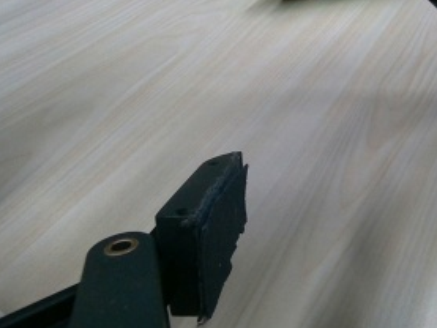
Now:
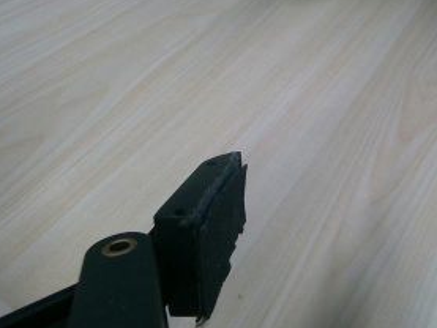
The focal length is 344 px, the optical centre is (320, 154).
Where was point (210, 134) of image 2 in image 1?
[191, 147]
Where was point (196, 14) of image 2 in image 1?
[178, 35]
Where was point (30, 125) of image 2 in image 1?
[19, 142]
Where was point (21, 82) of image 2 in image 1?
[9, 102]
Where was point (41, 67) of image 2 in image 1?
[29, 87]
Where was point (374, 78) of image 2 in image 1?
[345, 91]
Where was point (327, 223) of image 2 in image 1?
[300, 226]
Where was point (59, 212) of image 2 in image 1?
[47, 223]
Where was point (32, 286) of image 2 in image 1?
[21, 293]
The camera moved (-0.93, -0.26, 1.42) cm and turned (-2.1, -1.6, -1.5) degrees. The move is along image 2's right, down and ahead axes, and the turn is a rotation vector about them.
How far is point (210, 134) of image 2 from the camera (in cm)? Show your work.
In image 1: (191, 147)
Lens distortion: small
Without the rotation = (191, 147) rotated by (2.1, 1.6, 1.5) degrees = (202, 131)
Disparity in x = 202 - 210 = -8 px, too small to triangulate
Estimated depth ≈ 18.6 cm
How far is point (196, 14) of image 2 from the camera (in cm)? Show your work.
In image 1: (178, 35)
Lens distortion: small
Without the rotation = (178, 35) rotated by (2.1, 1.6, 1.5) degrees = (191, 19)
Disparity in x = 191 - 196 = -5 px, too small to triangulate
Estimated depth ≈ 24.9 cm
